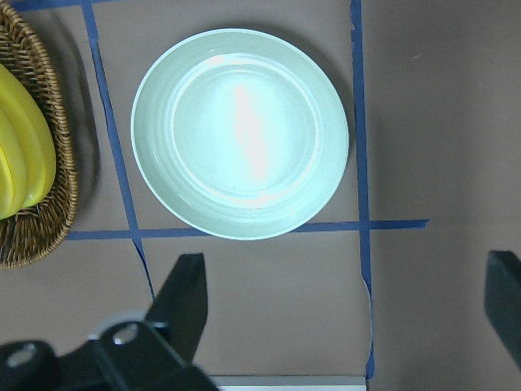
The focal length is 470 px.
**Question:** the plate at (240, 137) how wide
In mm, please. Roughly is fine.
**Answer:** 196 millimetres.

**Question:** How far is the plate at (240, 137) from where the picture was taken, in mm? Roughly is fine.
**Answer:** 435 millimetres.

